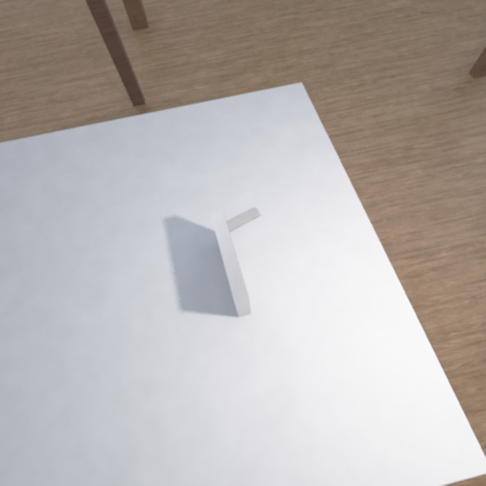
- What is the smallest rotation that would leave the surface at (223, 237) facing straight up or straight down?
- Roughly 0°.
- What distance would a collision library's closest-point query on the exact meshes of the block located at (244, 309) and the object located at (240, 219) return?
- Roughly 7 mm.
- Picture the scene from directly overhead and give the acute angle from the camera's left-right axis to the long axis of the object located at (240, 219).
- Roughly 30°.
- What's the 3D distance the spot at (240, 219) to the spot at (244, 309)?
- Roughly 248 mm.
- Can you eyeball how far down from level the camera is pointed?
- Roughly 63°.
